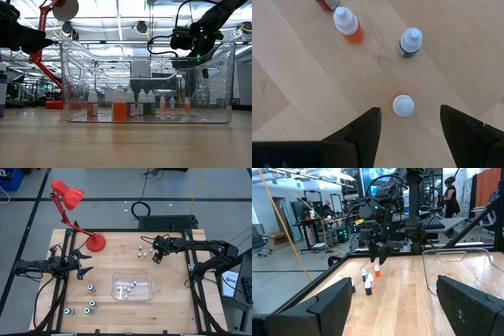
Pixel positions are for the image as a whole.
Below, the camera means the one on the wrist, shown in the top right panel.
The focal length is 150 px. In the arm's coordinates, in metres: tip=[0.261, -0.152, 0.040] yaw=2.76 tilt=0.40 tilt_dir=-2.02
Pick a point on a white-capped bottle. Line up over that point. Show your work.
White-capped bottle: at (403, 105)
Where the gripper would land: (411, 110)
Gap right in the picture ≈ -0.006 m
Gap up in the picture ≈ 0.004 m
Picture right, in the arm's axes = (cos(yaw), sin(yaw)) = (cos(2.76), sin(2.76)) = (-0.928, 0.372)
Picture up, in the arm's axes = (-sin(yaw), cos(yaw)) = (-0.372, -0.928)
Move = gap right × picture right + gap up × picture up = -0.006 × (-0.928, 0.372) + 0.004 × (-0.372, -0.928) = (0.004, -0.006) m
New position = tip + move = (0.261, -0.152) + (0.004, -0.006) = (0.265, -0.158) m
Distance to move = √(0.004² + (-0.006)²) = 0.007 m
Lined up before moving (within 0.02 m)? 0.007 < 0.02, so yes
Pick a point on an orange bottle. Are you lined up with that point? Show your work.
Orange bottle: at (348, 24)
Where the gripper would land: (411, 110)
Gap right in the picture ≈ -0.048 m
Gap up in the picture ≈ 0.064 m
Picture right, in the arm's axes = (cos(yaw), sin(yaw)) = (cos(2.76), sin(2.76)) = (-0.928, 0.372)
Picture up, in the arm's axes = (-sin(yaw), cos(yaw)) = (-0.372, -0.928)
Move = gap right × picture right + gap up × picture up = -0.048 × (-0.928, 0.372) + 0.064 × (-0.372, -0.928) = (0.021, -0.077) m
New position = tip + move = (0.261, -0.152) + (0.021, -0.077) = (0.282, -0.229) m
Distance to move = √(0.021² + (-0.077)²) = 0.080 m
Lined up (within 0.02 m)? 0.080 ≥ 0.02, so no
